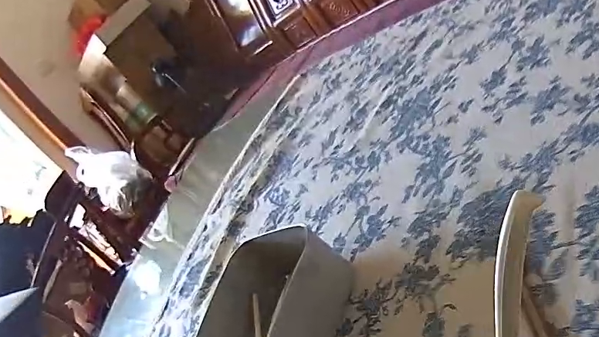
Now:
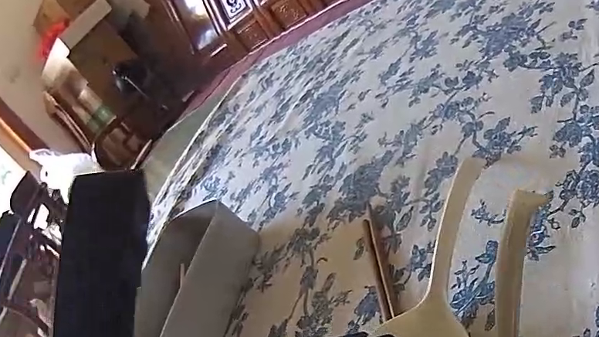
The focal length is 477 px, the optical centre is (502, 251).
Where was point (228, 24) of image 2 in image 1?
[274, 20]
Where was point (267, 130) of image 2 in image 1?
[343, 138]
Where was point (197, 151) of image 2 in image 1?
[255, 156]
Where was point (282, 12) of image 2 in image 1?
[332, 9]
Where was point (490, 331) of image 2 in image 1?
out of view
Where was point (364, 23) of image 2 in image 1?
[445, 23]
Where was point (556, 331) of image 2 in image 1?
out of view
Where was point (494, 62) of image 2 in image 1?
out of view
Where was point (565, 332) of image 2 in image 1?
out of view
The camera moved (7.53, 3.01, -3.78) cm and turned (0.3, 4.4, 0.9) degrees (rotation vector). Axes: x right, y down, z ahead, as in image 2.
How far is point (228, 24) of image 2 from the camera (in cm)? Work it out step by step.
In image 1: (274, 20)
Lens distortion: too large to triangulate
Depth ≈ 146.1 cm
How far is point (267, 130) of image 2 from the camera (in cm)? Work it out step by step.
In image 1: (343, 138)
Lens distortion: too large to triangulate
Depth ≈ 54.0 cm
